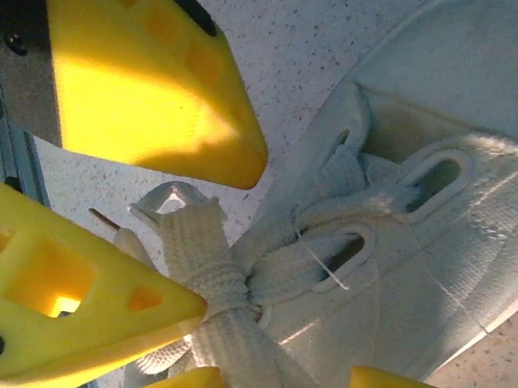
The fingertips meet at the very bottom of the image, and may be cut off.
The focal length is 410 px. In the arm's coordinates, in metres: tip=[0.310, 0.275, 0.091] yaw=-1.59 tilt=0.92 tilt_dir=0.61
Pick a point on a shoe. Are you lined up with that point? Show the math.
Shoe: at (445, 182)
Going straight down, the gripper lands at: (288, 386)
Gap right in the image ≈ 0.032 m
Gap up in the image ≈ 0.051 m
Image right, in the arm's axes = (cos(yaw), sin(yaw)) = (cos(-1.59), sin(-1.59)) = (-0.019, -1.000)
Image up, in the arm's axes = (-sin(yaw), cos(yaw)) = (1.000, -0.019)
Move = gap right * image right + gap up * image up = 0.032 * (-0.019, -1.000) + 0.051 * (1.000, -0.019) = (0.050, -0.033) m
New position = tip + move = (0.310, 0.275) + (0.050, -0.033) = (0.360, 0.242) m
Length of the move = sqrt(0.050^2 + (-0.033)^2) = 0.060 m
Lined up (within 0.02 m)? 0.060 >= 0.02, so no
